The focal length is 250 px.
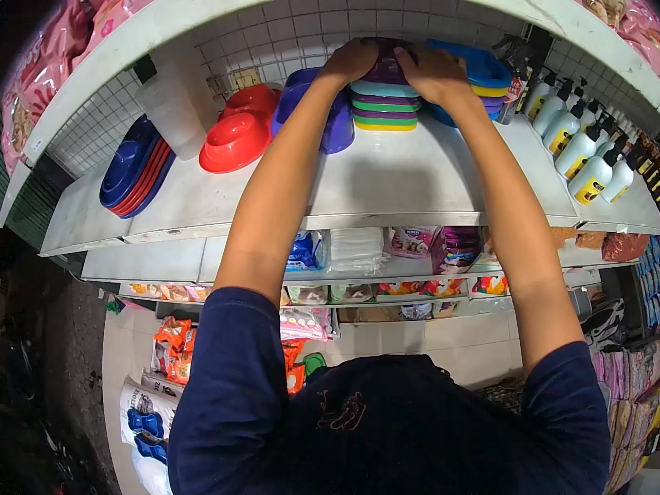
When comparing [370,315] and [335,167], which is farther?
[370,315]

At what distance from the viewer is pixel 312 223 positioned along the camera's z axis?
0.349 metres

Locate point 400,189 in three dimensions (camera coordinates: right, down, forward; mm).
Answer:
(100, -85, 352)

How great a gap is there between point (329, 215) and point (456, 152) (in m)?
0.248

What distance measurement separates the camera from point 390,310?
134.7cm

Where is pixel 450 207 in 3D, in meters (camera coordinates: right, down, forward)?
(0.168, -0.057, 0.325)

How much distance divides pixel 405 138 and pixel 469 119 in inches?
6.43

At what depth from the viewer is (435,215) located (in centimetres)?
31.9

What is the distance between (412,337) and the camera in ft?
4.408

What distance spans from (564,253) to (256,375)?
2.912ft

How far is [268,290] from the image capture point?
248mm

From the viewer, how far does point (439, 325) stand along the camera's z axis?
1.303 meters

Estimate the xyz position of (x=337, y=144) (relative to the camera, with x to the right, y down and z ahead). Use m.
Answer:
(0.010, -0.167, 0.390)

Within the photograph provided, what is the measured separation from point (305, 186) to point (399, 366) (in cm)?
43.0

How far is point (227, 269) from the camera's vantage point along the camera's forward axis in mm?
236

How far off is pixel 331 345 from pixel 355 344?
0.449 ft

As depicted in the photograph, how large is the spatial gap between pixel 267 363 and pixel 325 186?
0.841ft

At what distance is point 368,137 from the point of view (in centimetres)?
40.4

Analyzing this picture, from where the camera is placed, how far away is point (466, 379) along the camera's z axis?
1269 mm
